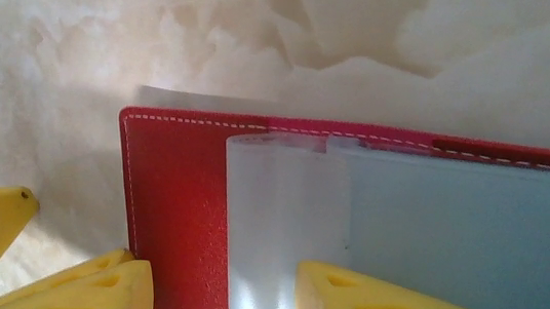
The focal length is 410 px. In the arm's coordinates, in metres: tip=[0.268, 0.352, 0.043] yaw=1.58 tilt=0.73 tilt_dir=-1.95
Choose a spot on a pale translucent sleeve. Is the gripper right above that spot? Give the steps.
Pale translucent sleeve: pixel (268, 216)
Going straight down, the gripper lands at: (297, 230)
Offset right in the picture ~ -0.010 m
Offset up in the picture ~ 0.002 m
Picture right, in the arm's axes = (cos(yaw), sin(yaw)) = (cos(1.58), sin(1.58)) = (-0.009, 1.000)
Picture up, in the arm's axes = (-sin(yaw), cos(yaw)) = (-1.000, -0.009)
Move = offset right * picture right + offset up * picture up = -0.010 * (-0.009, 1.000) + 0.002 * (-1.000, -0.009) = (-0.002, -0.010) m
Goal = tip + move = (0.268, 0.352) + (-0.002, -0.010) = (0.266, 0.342) m
Length of the move = sqrt((-0.002)**2 + (-0.010)**2) = 0.010 m
Lined up (within 0.02 m)? 0.010 < 0.02, so yes
